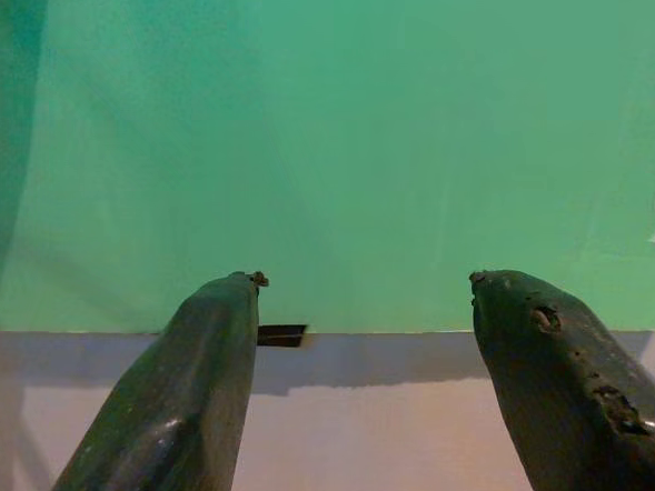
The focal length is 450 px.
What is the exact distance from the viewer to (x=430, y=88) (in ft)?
0.663

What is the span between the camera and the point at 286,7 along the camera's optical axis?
0.616ft

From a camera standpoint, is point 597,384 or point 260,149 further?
point 260,149

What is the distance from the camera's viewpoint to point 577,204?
22.7 centimetres

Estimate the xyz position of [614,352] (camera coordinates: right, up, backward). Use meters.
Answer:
(0.042, -0.016, -0.065)

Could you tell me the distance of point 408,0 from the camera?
0.610 feet

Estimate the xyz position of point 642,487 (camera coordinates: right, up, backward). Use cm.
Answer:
(3.9, -3.0, -5.6)

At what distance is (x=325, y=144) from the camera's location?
0.213m

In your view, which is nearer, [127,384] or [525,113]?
[127,384]

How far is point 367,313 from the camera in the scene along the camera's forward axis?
255 mm

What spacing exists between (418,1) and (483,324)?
151 mm

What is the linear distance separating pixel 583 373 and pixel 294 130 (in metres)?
0.172

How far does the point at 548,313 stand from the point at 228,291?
5.6cm

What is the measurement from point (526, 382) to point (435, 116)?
157 mm

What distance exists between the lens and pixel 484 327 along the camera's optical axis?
3.62 inches

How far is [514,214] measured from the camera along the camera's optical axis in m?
0.230

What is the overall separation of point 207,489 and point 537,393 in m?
0.053

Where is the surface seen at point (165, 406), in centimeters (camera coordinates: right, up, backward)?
(-2.2, -2.1, -6.0)

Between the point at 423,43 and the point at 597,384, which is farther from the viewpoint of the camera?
the point at 423,43

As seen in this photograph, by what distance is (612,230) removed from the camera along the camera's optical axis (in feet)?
0.769

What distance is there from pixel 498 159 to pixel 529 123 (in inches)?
0.82
